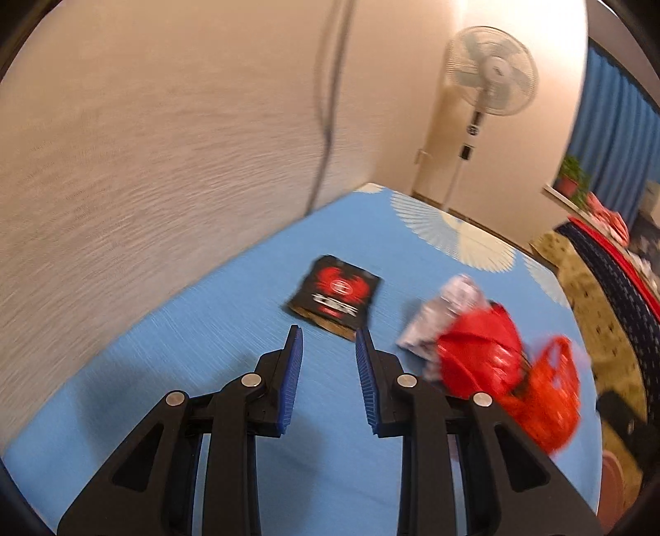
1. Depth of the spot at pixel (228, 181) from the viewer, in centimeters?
17.6 cm, roughly.
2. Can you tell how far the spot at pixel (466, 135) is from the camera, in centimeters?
Estimated at 95.1 cm.
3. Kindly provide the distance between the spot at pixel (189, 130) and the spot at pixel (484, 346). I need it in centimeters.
Best guess: 24.7 cm.
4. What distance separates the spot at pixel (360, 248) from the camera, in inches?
11.7 in, roughly.
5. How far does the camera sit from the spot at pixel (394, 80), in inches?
14.2 in from the camera.
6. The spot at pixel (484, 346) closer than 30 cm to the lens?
Yes.
